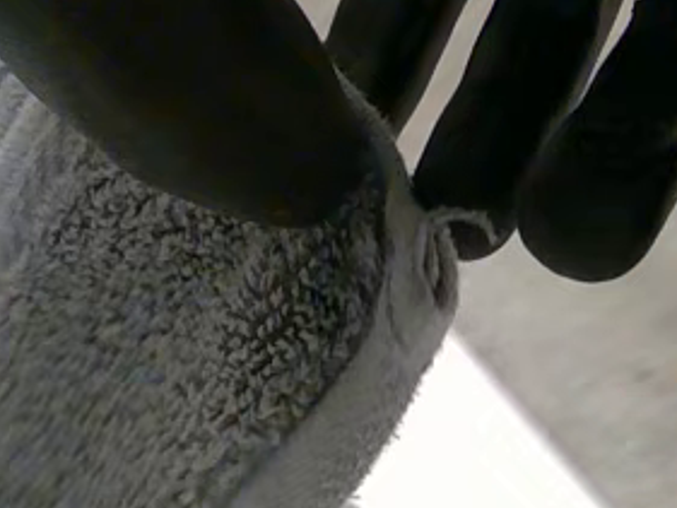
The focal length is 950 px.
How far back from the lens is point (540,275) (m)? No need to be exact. 0.77 m
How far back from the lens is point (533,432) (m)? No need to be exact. 0.76 m
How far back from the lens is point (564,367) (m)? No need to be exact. 0.78 m
